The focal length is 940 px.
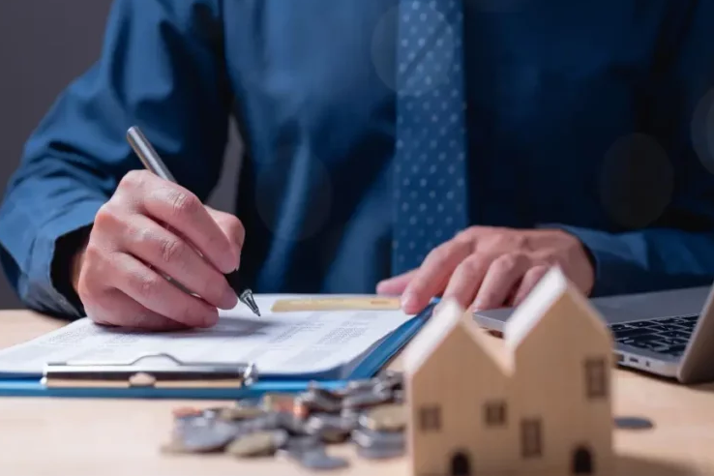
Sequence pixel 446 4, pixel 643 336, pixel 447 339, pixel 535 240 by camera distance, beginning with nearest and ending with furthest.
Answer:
pixel 447 339 < pixel 643 336 < pixel 535 240 < pixel 446 4

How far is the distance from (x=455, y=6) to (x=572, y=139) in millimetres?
284

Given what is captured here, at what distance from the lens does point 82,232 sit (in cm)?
110

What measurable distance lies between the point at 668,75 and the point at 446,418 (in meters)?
1.23

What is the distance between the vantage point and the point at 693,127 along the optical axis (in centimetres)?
149

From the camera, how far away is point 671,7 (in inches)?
59.9

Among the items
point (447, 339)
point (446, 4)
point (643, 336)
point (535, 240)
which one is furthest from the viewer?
point (446, 4)

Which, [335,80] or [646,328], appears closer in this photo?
[646,328]

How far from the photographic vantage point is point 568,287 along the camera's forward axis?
442 millimetres

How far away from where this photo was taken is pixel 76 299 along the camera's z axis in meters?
1.06

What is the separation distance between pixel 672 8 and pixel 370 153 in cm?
56

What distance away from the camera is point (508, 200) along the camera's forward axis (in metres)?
1.43

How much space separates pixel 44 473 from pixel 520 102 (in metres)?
1.07

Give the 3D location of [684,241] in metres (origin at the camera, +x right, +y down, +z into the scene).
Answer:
(0.45, 0.00, 1.30)

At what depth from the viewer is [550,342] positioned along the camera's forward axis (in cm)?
44

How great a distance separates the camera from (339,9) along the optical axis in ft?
4.79

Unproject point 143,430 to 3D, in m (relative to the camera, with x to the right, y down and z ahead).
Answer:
(-0.13, 0.11, 0.56)

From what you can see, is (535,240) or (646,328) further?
(535,240)

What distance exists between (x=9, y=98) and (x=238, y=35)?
0.79 meters

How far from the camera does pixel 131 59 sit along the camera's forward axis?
1.49 meters

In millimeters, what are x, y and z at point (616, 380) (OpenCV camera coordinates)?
(185, 101, 671)

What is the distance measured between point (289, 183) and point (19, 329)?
1.98 ft

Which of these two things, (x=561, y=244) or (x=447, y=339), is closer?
(x=447, y=339)
